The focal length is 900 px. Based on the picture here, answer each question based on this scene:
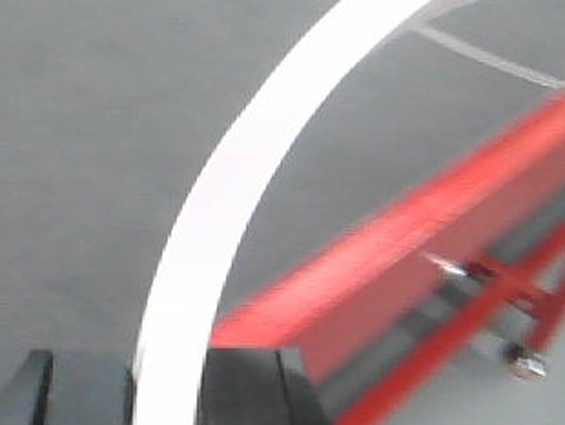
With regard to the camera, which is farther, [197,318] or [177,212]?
[177,212]

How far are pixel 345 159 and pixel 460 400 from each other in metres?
0.899

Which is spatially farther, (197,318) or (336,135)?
(336,135)

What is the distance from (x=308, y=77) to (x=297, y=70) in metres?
0.010

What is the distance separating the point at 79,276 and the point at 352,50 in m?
0.365

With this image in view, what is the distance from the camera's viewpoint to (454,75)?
0.769m

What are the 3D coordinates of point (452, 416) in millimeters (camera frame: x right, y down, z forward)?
(244, 297, 1404)

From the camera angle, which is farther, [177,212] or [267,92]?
[177,212]

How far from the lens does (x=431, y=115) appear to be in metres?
0.703

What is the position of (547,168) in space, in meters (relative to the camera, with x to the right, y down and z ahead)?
(0.186, -0.032, 0.682)

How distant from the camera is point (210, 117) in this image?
0.678 metres

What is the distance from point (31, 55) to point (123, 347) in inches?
13.90

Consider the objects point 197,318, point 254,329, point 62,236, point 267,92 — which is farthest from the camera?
point 62,236

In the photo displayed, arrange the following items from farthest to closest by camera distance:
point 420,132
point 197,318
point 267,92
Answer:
point 420,132 → point 267,92 → point 197,318

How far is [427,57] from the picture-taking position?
773 mm

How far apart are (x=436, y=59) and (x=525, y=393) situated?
2.762 feet

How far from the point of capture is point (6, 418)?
0.100 meters

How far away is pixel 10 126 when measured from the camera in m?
0.620

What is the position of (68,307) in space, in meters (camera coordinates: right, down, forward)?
(-0.113, 0.051, 0.470)

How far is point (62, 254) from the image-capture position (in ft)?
1.652

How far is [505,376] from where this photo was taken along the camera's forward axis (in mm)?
1488

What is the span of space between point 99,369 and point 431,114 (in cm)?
61.6

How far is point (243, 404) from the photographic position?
10.6cm
